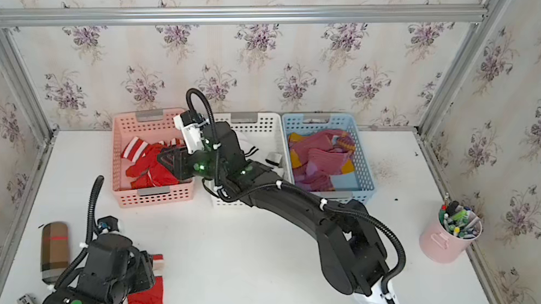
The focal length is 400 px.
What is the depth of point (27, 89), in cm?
109.9
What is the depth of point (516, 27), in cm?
90.4
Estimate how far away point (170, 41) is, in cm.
104.7
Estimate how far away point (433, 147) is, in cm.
123.7
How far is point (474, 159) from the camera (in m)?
1.05
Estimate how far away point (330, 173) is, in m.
1.08
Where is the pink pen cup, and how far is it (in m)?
(445, 239), 0.877 m
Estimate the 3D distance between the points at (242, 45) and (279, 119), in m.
0.23
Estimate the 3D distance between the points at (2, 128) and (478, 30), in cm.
122.7
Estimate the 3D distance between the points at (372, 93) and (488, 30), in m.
0.31
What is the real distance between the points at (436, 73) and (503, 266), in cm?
53.4
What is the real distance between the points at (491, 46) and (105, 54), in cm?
97.6
